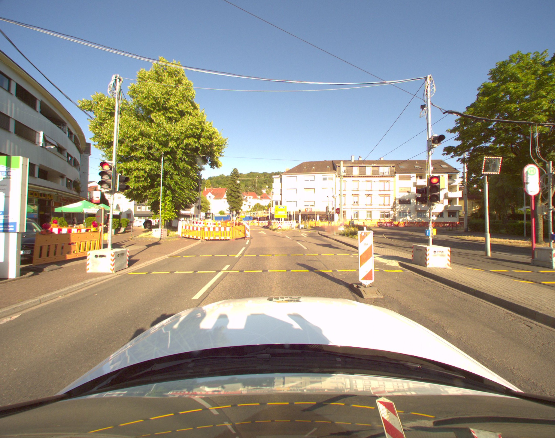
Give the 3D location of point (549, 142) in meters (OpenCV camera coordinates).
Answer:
(14.98, -4.13, 11.61)

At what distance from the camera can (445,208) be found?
4605cm

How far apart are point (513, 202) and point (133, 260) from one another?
3487 centimetres

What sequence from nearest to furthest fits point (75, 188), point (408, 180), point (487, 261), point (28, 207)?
point (28, 207) < point (487, 261) < point (75, 188) < point (408, 180)

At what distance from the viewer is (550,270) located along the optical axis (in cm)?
659

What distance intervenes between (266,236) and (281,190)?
110 feet

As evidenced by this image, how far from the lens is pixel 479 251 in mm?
10869

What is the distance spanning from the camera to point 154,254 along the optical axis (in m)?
9.43

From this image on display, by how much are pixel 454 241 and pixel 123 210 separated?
7609cm

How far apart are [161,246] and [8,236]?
21.7ft

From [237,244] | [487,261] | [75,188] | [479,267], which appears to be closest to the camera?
[479,267]

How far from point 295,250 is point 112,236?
7.00 meters

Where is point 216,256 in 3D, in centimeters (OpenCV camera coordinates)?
(-272, 162, 872)

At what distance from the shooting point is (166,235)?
1524 cm

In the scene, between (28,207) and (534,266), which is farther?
(534,266)

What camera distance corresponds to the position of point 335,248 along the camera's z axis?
1083 centimetres

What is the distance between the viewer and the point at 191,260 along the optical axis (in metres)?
7.96

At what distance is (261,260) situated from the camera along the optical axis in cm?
780

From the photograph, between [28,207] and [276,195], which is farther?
[276,195]

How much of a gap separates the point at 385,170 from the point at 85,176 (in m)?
55.7

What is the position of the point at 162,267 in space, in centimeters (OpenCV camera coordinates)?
(-388, 161, 678)

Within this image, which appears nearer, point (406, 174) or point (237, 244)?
point (237, 244)

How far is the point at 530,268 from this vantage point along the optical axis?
6.88 m
